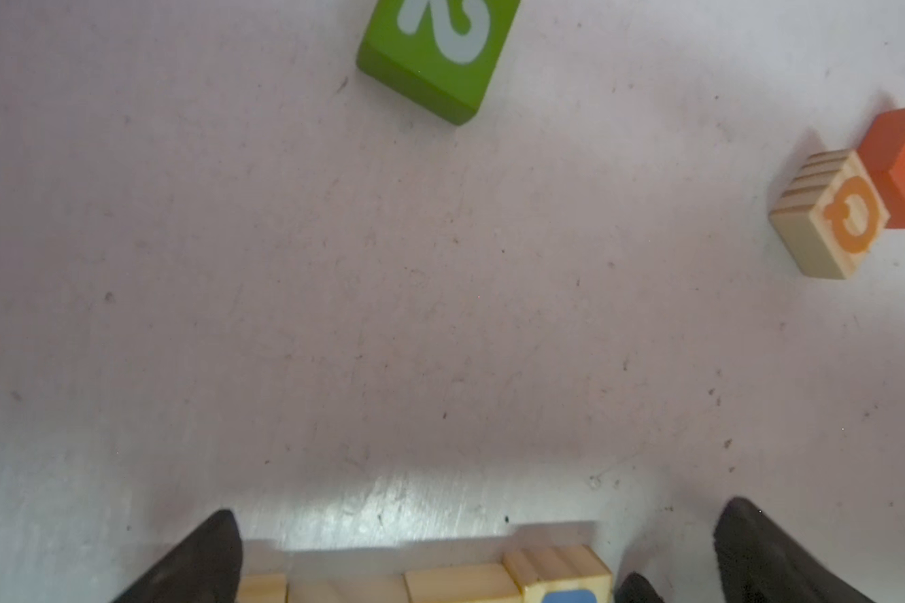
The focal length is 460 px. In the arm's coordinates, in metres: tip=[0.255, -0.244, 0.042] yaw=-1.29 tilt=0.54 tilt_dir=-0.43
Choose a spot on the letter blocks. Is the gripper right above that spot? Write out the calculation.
Letter blocks: pixel (370, 598)
Spot straight below the gripper: (418, 470)
Offset right in the image ≈ -0.015 m
Offset up in the image ≈ -0.026 m
Image right, in the arm's axes = (cos(yaw), sin(yaw)) = (cos(-1.29), sin(-1.29)) = (0.277, -0.961)
Image up, in the arm's axes = (-sin(yaw), cos(yaw)) = (0.961, 0.277)
Move = offset right · image right + offset up · image up = -0.015 · (0.277, -0.961) + (-0.026) · (0.961, 0.277) = (-0.029, 0.007) m
New position = tip + move = (0.255, -0.244) + (-0.029, 0.007) = (0.226, -0.237) m
Distance to move = √((-0.029)² + 0.007²) = 0.030 m
Lined up (within 0.02 m)? 0.030 ≥ 0.02, so no
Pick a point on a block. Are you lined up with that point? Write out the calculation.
Block: pixel (458, 598)
Spot straight below the gripper: (418, 470)
Offset right in the image ≈ 0.007 m
Offset up in the image ≈ -0.028 m
Image right, in the arm's axes = (cos(yaw), sin(yaw)) = (cos(-1.29), sin(-1.29)) = (0.277, -0.961)
Image up, in the arm's axes = (-sin(yaw), cos(yaw)) = (0.961, 0.277)
Move = offset right · image right + offset up · image up = 0.007 · (0.277, -0.961) + (-0.028) · (0.961, 0.277) = (-0.025, -0.014) m
New position = tip + move = (0.255, -0.244) + (-0.025, -0.014) = (0.230, -0.258) m
Distance to move = √((-0.025)² + (-0.014)²) = 0.029 m
Lined up (within 0.02 m)? 0.029 ≥ 0.02, so no
